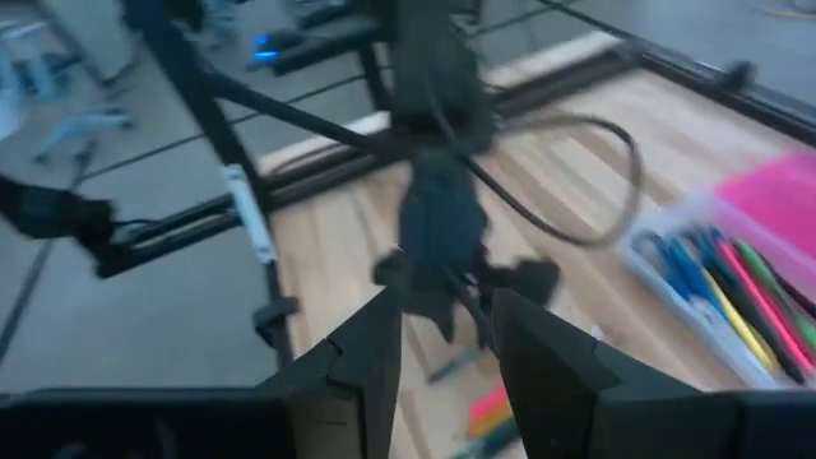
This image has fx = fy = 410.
the yellow pencil at (752, 338) left-right relation to gripper: right
vertical gripper jog to the yellow pencil at (752, 338) in wrist frame (cm; positive means up): -17.2
approach-axis distance from the gripper tips to the yellow pencil at (752, 338) (cm): 22.9
